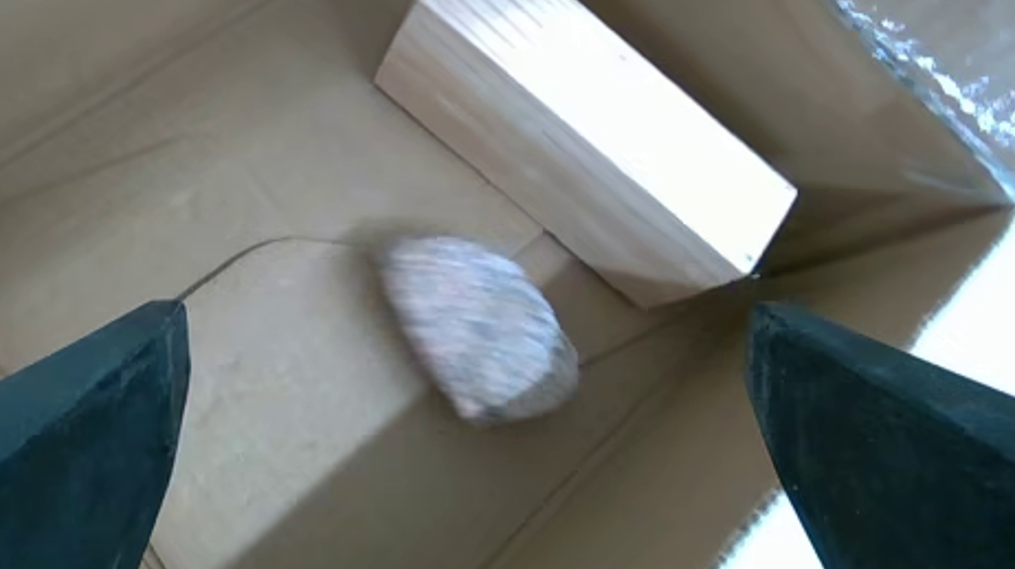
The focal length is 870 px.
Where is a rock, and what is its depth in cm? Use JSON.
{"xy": [486, 337], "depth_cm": 26.3}
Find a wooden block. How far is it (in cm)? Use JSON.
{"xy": [502, 62], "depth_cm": 24.9}
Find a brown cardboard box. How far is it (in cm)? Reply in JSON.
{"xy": [110, 110], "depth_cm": 28.4}
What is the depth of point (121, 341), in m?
0.09
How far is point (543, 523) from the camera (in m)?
0.27
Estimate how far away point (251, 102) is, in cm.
29.6
